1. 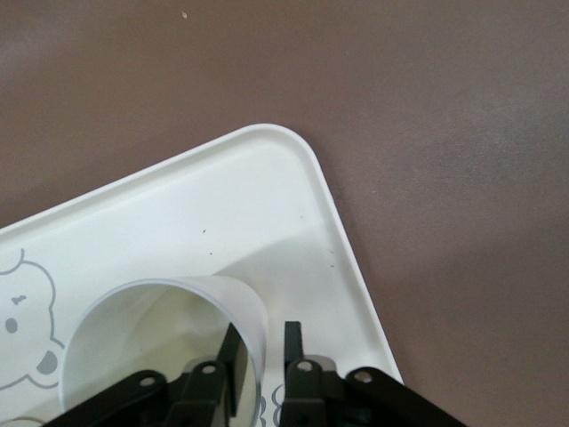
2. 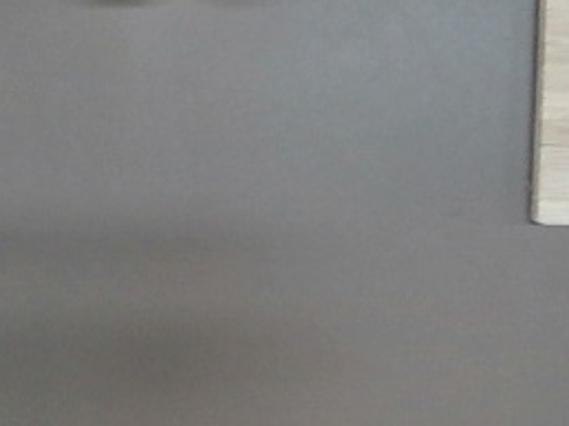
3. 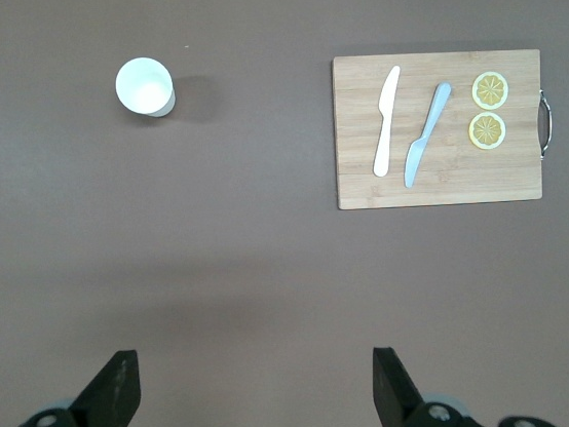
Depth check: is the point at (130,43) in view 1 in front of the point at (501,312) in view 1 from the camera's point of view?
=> no
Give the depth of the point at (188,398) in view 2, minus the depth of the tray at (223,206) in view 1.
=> 41.9 cm
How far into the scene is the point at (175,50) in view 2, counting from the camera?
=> 59.6 cm
